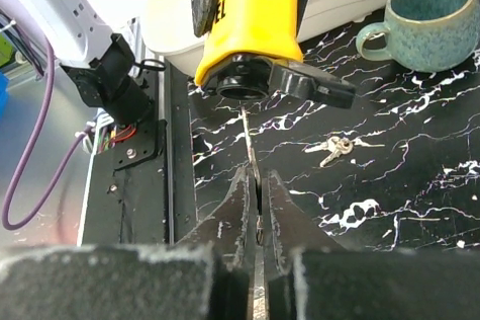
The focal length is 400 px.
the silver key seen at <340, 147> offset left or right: Right: 9.0 cm
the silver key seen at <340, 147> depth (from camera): 46.1 cm
